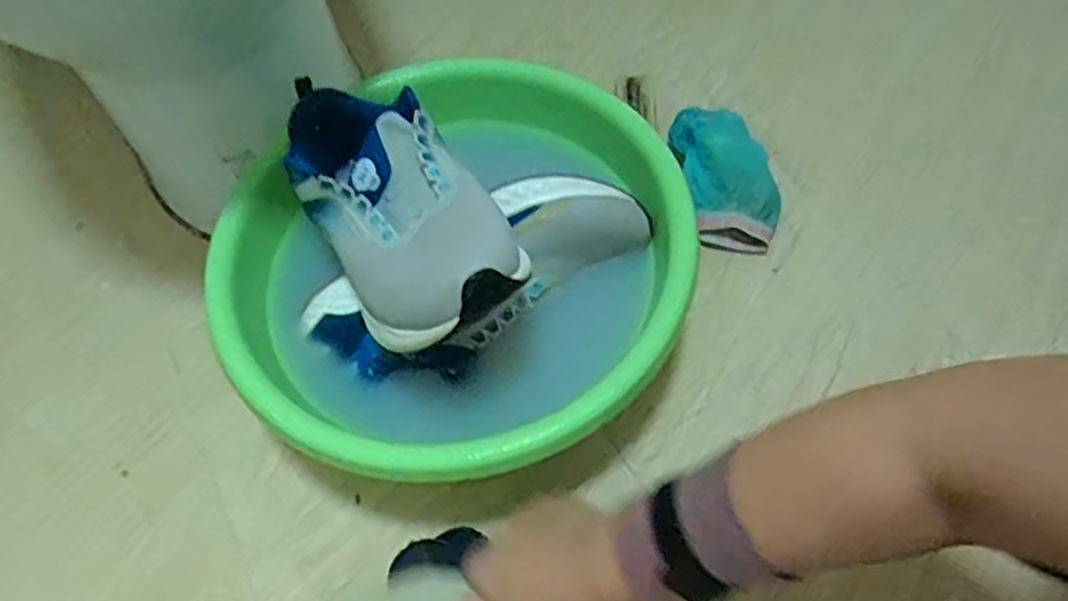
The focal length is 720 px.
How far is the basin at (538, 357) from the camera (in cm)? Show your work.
Opposite edges: (205, 269), (697, 269)
Actual span: about 40.7 cm
Apparent span = 697 - 205 = 492 px
Depth = focal length * actual span / apparent span = 720 * 40.7 / 492 = 59.6 cm
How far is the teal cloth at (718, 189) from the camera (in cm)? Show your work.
Opposite edges: (704, 108), (750, 254)
Actual span: about 14.8 cm
Apparent span = sqrt((750 - 704)^2 + (254 - 108)^2) = 153 px
Depth = focal length * actual span / apparent span = 720 * 14.8 / 153 = 69.6 cm
